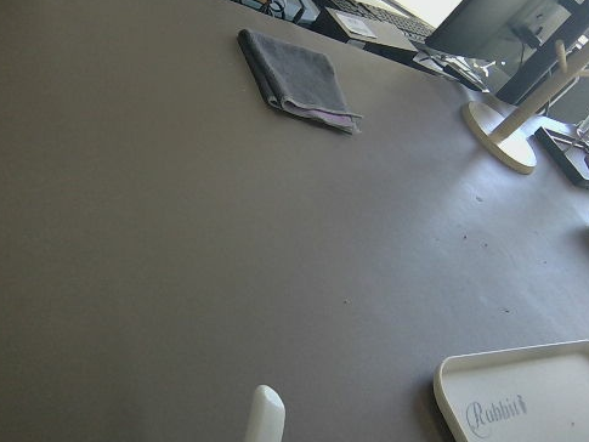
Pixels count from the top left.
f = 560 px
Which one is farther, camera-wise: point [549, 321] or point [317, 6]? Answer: point [317, 6]
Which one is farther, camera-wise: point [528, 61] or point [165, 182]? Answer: point [528, 61]
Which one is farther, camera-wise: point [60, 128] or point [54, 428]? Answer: point [60, 128]
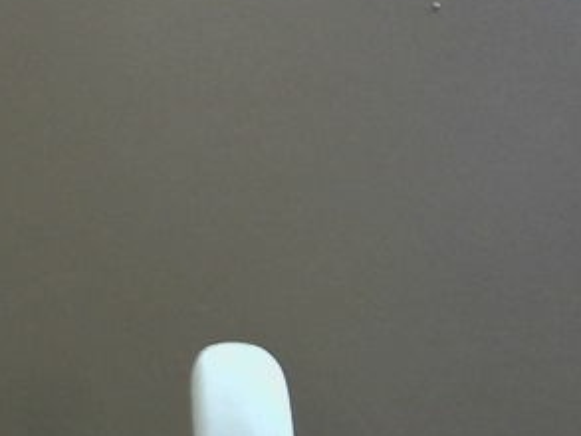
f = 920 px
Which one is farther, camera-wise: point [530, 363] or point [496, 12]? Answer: point [496, 12]
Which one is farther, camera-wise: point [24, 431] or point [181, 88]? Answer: point [181, 88]
